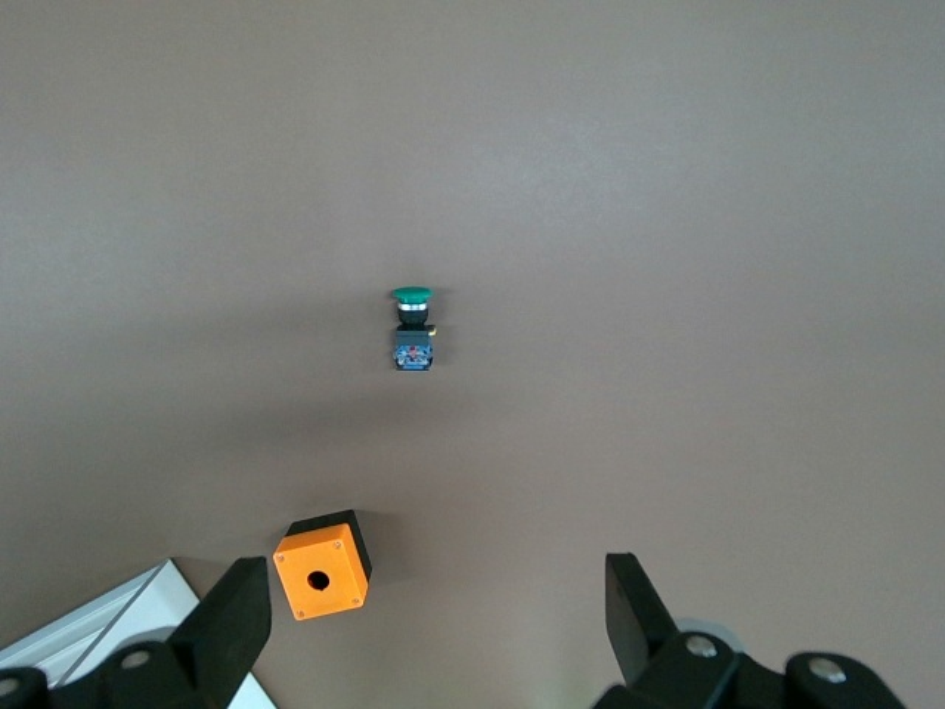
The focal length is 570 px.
<question>Aligning with the orange box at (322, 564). Lateral correction? Vertical correction?
[1] left: 0.14 m, down: 0.19 m
[2] left: 0.14 m, up: 0.19 m
[3] right: 0.14 m, up: 0.19 m
[4] right: 0.14 m, down: 0.19 m</question>
<answer>[1]</answer>
<question>How much more must the gripper move forward for its fingers to be level with the orange box?
[1] 2.48 m
[2] 1.33 m
[3] 0.38 m
[4] 0.71 m</question>
<answer>[3]</answer>
